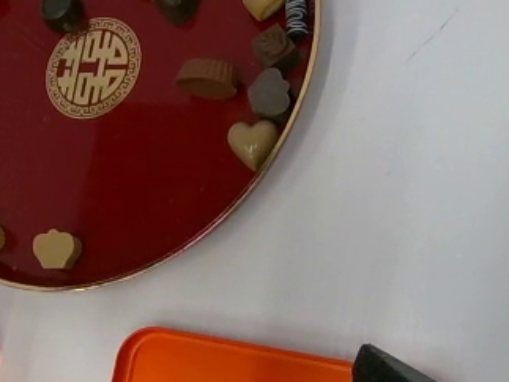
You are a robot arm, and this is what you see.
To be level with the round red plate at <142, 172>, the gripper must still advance 21.0cm.
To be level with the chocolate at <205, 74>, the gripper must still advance 23.0cm.
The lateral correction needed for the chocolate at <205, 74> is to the right.
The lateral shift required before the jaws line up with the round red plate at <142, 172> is 1.8cm to the left.
